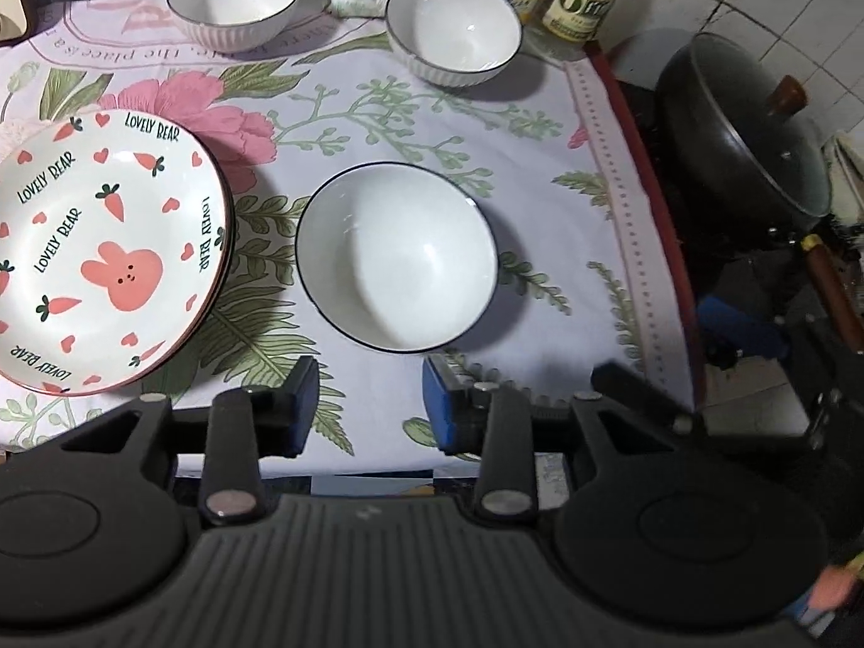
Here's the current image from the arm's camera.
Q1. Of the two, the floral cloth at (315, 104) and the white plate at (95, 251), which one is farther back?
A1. the floral cloth

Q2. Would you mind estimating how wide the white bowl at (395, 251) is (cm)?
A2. 12.2 cm

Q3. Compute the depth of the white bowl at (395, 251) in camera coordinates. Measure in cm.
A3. 32.1 cm

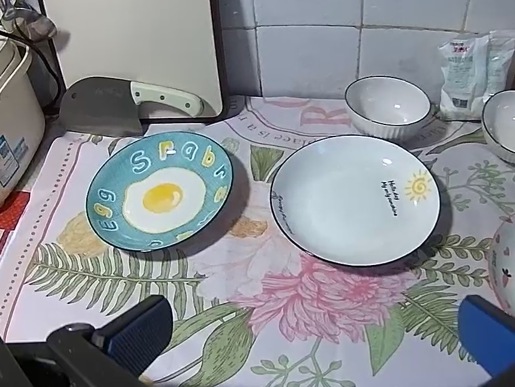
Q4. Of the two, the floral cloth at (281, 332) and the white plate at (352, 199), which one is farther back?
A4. the white plate

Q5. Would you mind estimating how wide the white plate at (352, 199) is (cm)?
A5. 20.0 cm

